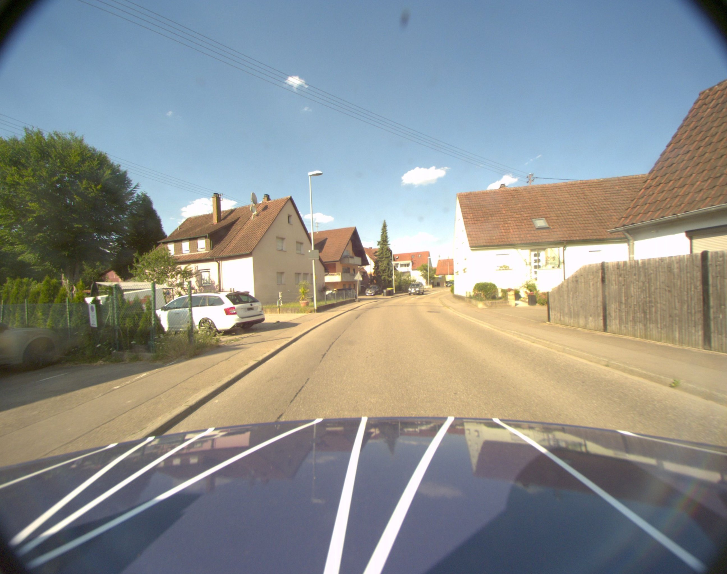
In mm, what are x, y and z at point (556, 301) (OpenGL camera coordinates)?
(6058, -366, -8085)

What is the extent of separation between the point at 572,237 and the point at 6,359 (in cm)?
2682

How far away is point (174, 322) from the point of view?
836cm

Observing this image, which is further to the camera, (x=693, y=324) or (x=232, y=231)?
(x=232, y=231)

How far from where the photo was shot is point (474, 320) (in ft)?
42.3

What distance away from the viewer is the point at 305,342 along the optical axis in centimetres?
809

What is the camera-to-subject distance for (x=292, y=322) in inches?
461

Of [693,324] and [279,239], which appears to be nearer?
[693,324]

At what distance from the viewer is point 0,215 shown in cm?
2134

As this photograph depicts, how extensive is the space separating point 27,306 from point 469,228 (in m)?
24.0

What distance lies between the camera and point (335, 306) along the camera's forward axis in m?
19.2

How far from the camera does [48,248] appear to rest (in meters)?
23.8

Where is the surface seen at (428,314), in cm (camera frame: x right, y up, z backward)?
(409, -160, -1636)

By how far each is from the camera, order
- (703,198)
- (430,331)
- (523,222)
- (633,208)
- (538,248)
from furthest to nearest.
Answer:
(523,222), (538,248), (430,331), (633,208), (703,198)

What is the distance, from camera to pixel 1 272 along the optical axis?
4096 cm

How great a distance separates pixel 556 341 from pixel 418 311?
11.5 meters

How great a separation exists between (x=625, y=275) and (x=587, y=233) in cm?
1638

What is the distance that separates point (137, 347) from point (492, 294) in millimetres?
16339

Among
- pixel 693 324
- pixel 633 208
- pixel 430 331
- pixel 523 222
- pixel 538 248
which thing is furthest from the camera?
pixel 523 222

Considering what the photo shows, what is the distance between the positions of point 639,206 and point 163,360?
42.0 ft

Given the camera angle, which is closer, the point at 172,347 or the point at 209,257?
the point at 172,347

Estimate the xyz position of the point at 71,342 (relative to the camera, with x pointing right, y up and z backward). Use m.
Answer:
(-8.25, -1.48, -7.17)

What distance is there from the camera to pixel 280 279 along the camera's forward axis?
69.9 feet
